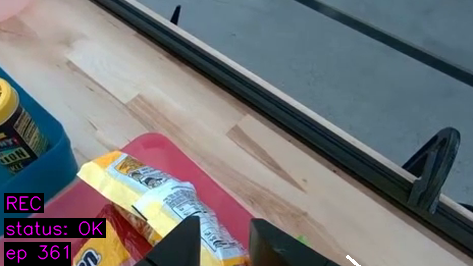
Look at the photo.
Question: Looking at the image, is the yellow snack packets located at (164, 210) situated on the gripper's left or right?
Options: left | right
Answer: left

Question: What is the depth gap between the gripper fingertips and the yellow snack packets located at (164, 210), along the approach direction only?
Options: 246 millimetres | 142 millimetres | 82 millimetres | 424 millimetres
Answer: 82 millimetres

